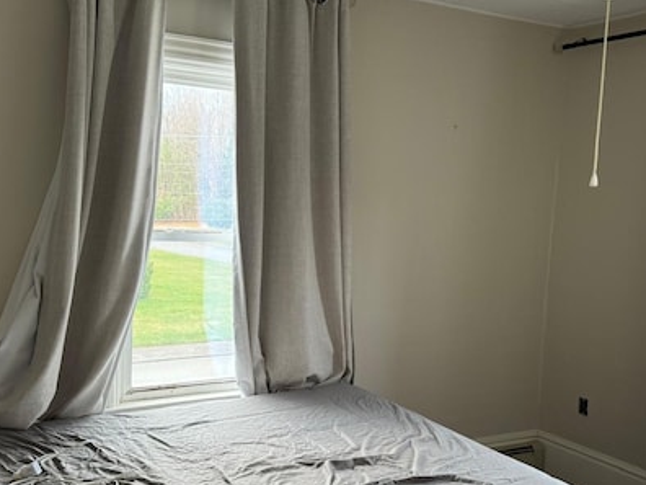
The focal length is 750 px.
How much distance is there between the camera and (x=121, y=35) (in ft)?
9.09

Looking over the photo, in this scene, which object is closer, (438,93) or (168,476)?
(168,476)

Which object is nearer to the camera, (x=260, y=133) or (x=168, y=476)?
(x=168, y=476)

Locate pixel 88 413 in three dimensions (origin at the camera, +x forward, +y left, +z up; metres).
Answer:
(2.77, 0.87, -0.64)

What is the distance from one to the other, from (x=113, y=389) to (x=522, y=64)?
8.30 feet

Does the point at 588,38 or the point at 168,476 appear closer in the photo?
the point at 168,476

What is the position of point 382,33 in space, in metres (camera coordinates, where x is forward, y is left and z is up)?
(3.47, -0.27, 0.95)

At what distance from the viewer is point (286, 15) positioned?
3.08 meters

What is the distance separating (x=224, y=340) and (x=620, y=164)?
81.1 inches

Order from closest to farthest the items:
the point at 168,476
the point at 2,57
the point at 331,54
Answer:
the point at 168,476 < the point at 2,57 < the point at 331,54

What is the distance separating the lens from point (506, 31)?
380 centimetres

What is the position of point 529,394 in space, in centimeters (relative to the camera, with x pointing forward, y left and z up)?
(402, -112, -82)

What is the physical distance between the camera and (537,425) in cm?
405

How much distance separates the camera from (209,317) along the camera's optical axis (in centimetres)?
321

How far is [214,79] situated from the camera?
312 cm

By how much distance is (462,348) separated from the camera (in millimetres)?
3795

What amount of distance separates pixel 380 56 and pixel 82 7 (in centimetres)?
137

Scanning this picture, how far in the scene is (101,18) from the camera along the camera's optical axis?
2688mm

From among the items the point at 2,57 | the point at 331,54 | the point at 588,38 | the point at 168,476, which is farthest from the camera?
the point at 588,38

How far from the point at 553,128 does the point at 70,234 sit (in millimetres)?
2549

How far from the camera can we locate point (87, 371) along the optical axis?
274 centimetres

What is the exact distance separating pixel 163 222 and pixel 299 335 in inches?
28.6

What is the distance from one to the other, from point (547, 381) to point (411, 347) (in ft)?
2.91
